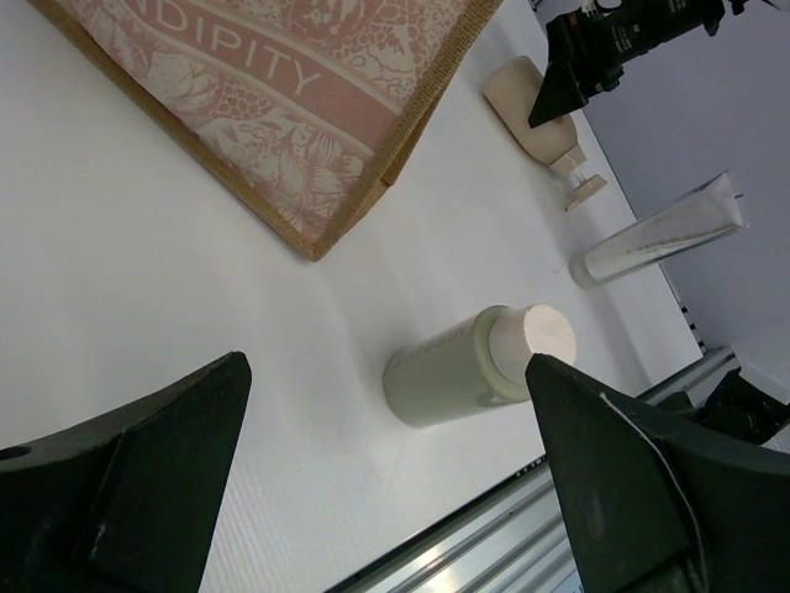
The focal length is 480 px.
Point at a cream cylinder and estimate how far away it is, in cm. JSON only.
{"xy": [464, 371], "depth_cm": 32.3}
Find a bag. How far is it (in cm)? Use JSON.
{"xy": [303, 99], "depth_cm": 31.2}
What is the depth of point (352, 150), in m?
0.322
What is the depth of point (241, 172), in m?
0.380
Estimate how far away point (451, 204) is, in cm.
53.7
